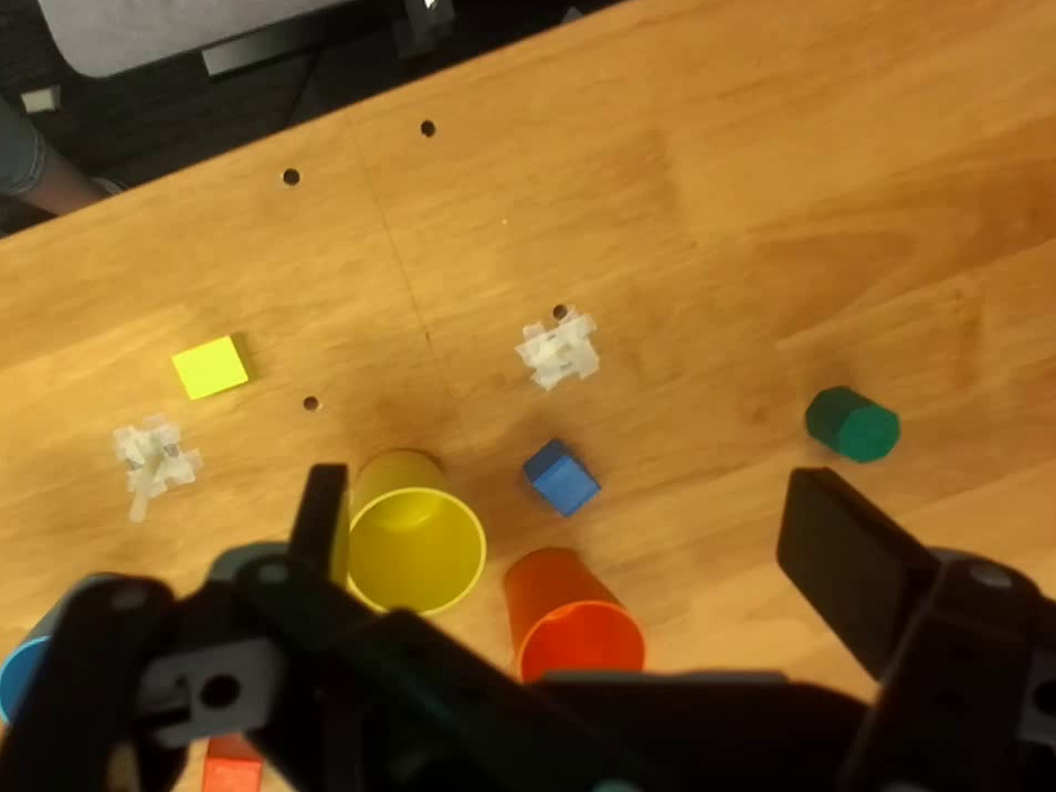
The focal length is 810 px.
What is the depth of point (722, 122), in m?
0.46
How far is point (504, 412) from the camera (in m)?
0.50
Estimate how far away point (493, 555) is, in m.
0.53
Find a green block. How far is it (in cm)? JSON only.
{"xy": [852, 423], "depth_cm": 48.3}
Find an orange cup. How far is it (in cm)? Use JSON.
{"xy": [577, 633], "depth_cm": 53.3}
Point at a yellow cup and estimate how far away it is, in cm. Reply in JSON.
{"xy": [414, 528], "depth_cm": 51.2}
